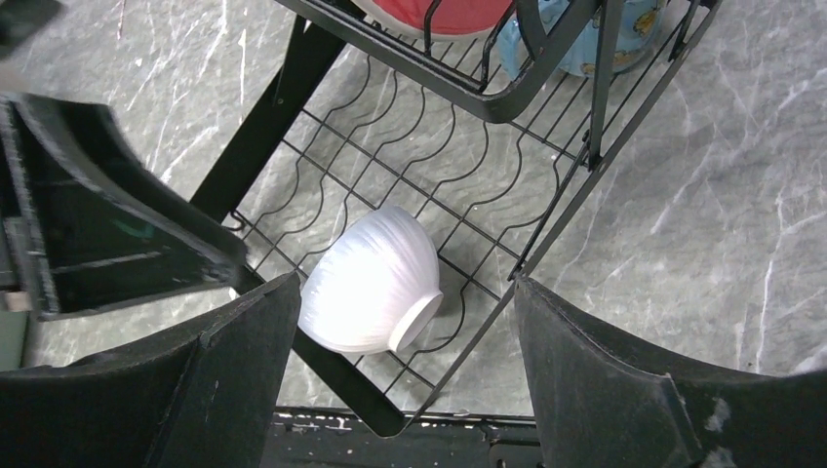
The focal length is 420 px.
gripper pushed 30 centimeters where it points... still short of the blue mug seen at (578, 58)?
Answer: no
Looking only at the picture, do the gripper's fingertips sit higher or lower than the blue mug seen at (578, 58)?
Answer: In the picture, the gripper's fingertips appear lower than the blue mug seen at (578, 58).
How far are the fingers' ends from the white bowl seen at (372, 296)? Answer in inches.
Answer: 5.4 inches from the fingertips.
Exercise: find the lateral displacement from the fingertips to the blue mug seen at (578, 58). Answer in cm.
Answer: Looks like 12.5 centimeters right.
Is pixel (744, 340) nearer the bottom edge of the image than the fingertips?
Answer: Yes.
